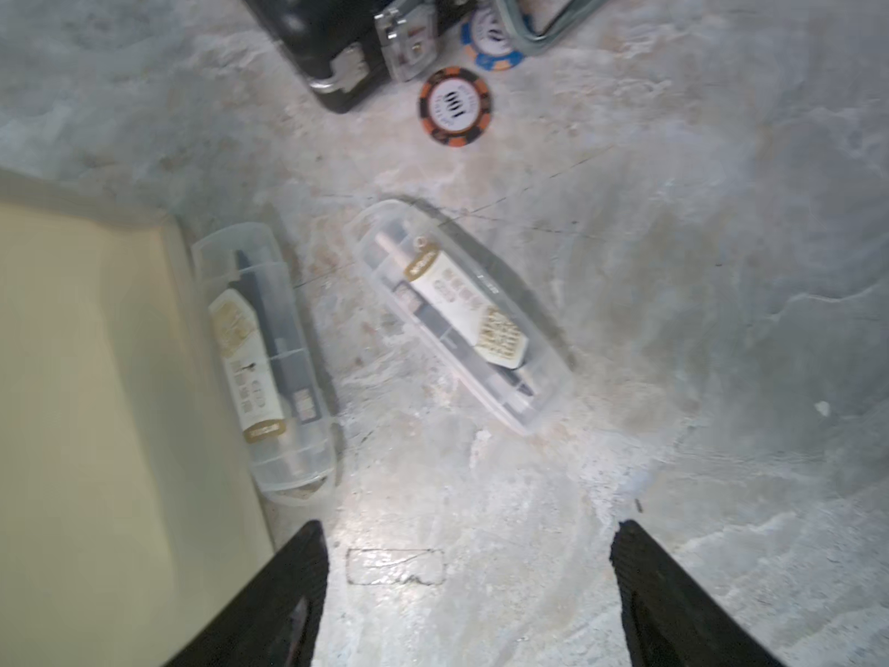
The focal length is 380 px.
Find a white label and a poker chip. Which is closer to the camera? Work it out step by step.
White label: pixel (246, 363), depth ≈ 18.9 cm
Poker chip: pixel (454, 96), depth ≈ 20.9 cm
Depths: 18.9 < 20.9
Answer: white label
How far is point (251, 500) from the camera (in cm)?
20.0
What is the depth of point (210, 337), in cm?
19.0
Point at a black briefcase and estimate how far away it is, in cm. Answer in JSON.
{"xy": [350, 43], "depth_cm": 16.2}
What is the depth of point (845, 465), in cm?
21.6
